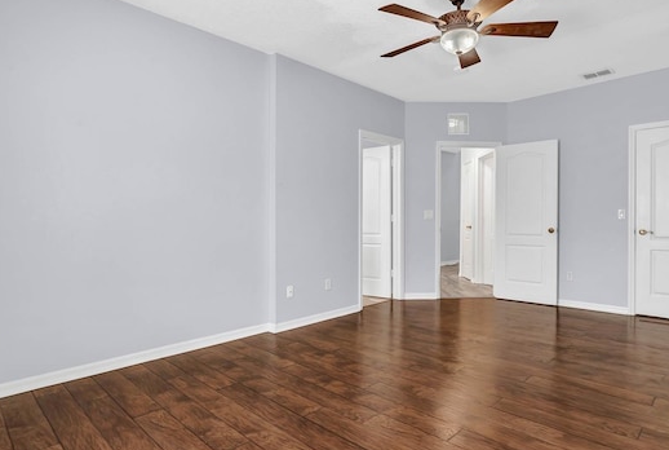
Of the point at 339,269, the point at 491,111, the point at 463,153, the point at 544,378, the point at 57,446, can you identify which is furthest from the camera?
the point at 463,153

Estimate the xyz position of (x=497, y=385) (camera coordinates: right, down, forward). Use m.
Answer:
(1.09, 1.07, 2.65)

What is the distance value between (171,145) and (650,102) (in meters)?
5.04

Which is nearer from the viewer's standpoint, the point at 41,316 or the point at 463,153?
the point at 41,316

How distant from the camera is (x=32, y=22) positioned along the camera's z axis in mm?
2863

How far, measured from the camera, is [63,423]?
233cm

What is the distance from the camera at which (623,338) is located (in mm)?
3695

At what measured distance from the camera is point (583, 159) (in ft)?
16.5

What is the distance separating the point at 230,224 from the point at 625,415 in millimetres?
3255

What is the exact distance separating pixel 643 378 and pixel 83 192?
13.6 ft

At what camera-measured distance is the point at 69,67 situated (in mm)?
2999

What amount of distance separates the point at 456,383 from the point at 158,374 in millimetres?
2119

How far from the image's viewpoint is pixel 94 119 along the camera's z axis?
3.10 meters

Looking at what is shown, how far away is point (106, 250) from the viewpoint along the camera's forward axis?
3126 mm

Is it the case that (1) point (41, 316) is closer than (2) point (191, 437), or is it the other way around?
(2) point (191, 437)

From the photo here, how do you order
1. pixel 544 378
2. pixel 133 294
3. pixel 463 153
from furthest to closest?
1. pixel 463 153
2. pixel 133 294
3. pixel 544 378

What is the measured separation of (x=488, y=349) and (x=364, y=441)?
1827 mm

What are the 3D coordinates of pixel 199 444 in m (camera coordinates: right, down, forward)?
(-0.66, 1.08, 2.05)

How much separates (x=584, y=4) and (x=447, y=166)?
643 centimetres

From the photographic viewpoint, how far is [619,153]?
4720 millimetres

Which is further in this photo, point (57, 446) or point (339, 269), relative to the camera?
point (339, 269)

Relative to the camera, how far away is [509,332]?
12.9 feet

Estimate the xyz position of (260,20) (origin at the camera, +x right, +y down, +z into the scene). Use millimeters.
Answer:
(-598, -1670, 3488)
